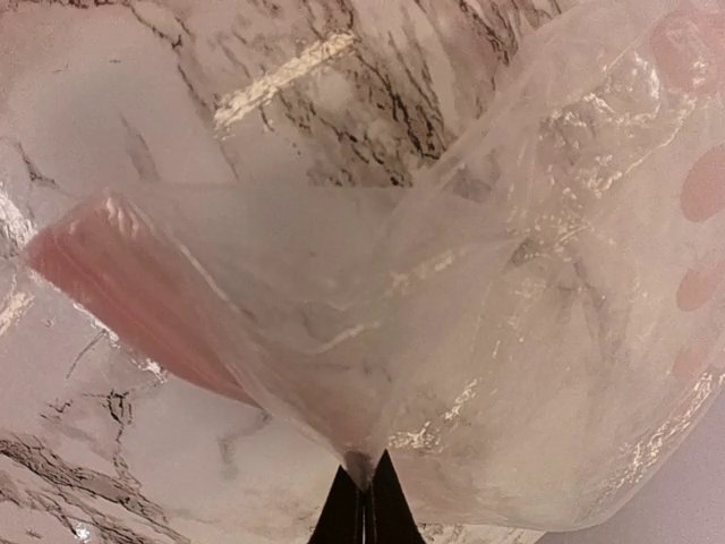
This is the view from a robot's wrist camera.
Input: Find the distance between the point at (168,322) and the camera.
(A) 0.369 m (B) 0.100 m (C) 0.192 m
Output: B
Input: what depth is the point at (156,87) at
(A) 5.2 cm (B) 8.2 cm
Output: B
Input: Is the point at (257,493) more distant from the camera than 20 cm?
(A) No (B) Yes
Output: A
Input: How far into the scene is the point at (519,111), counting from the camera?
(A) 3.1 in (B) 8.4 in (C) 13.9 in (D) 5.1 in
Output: D
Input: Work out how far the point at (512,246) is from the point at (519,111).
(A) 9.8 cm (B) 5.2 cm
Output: B
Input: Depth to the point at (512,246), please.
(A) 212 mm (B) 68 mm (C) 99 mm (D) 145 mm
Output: D
